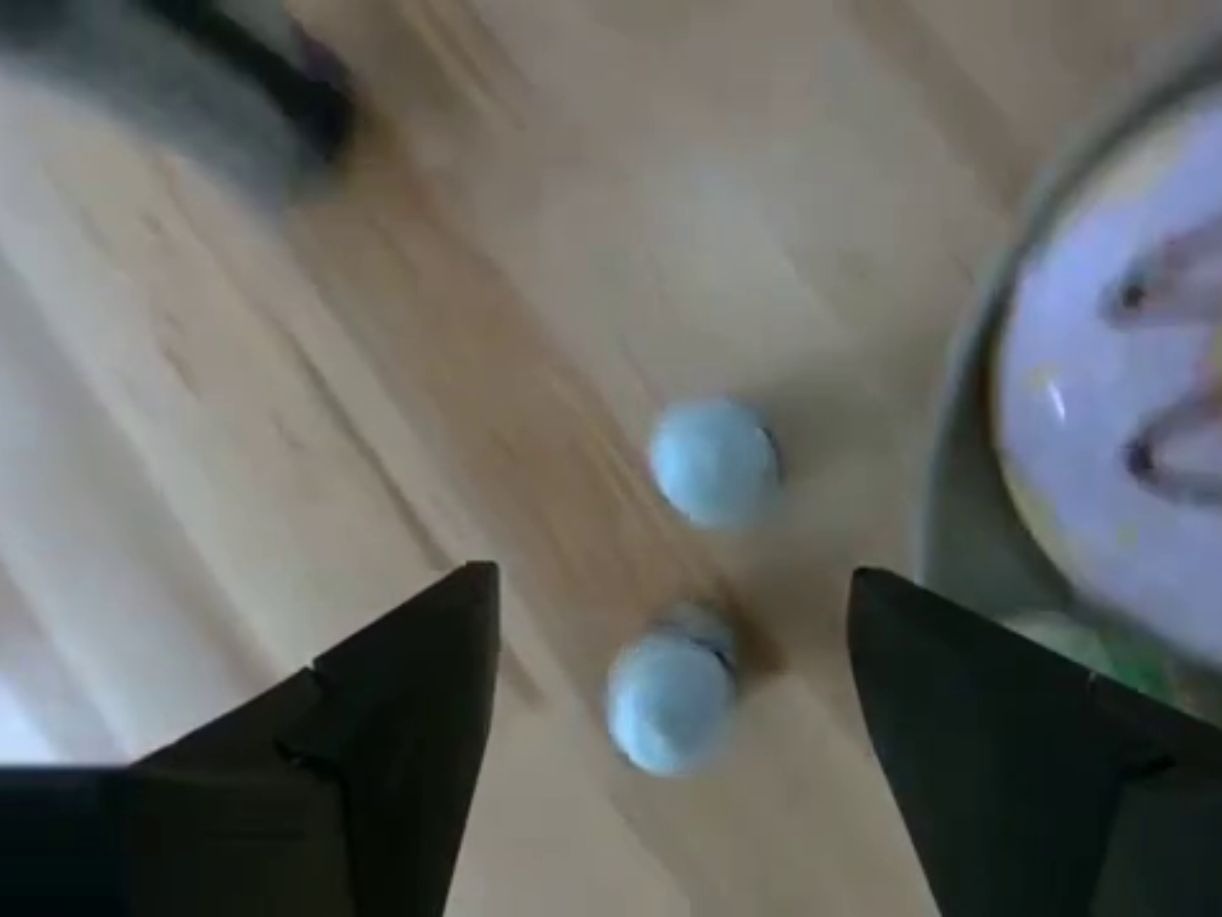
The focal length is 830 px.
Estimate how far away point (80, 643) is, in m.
0.189
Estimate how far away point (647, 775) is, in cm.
16.0
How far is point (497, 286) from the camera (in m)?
0.166
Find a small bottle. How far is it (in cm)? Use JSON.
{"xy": [673, 683], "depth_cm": 11.9}
